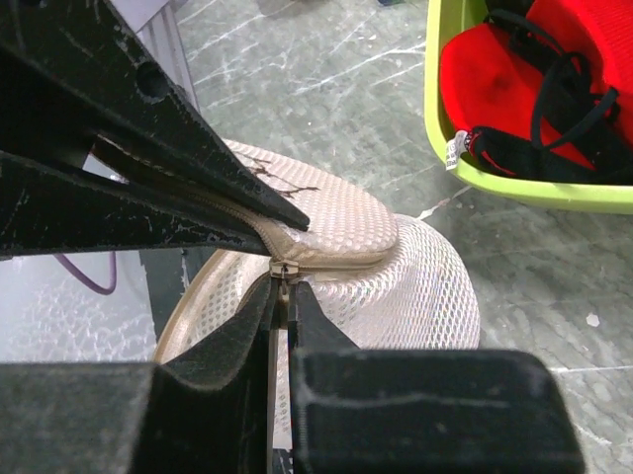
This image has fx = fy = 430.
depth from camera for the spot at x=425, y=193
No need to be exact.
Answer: 13in
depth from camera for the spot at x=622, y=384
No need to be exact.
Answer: 9in
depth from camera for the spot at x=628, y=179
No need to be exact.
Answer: 8in
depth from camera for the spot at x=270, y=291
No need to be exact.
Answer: 5in
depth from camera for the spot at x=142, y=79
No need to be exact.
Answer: 4in
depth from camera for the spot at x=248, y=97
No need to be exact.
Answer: 19in
